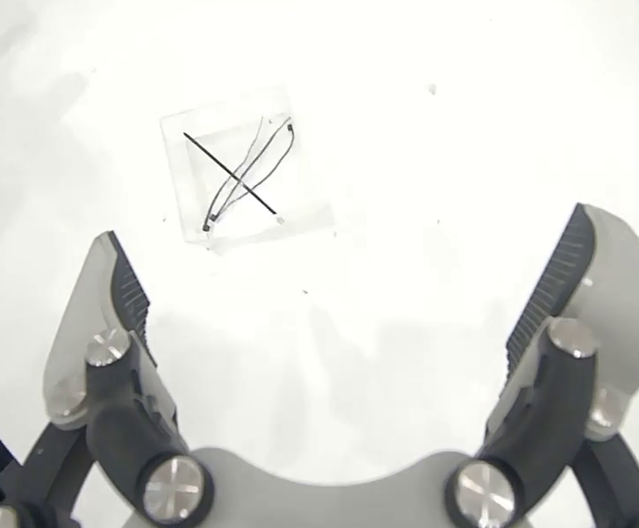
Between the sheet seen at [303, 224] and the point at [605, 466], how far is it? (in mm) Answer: 245
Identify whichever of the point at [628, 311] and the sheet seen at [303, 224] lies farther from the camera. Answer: sheet seen at [303, 224]
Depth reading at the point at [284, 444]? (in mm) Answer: 301
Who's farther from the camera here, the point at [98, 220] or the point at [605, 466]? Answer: point at [98, 220]
